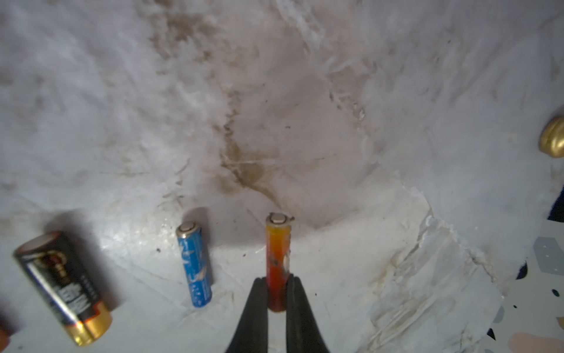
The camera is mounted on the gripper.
How much does the blue battery at (189, 232) measure along its longest side (centimeters)? Leave out the unit.

4.2

Can you tell how far the black-and-copper battery at (48, 259) is from the camera (centimeters)? Leave out the unit.

7.6

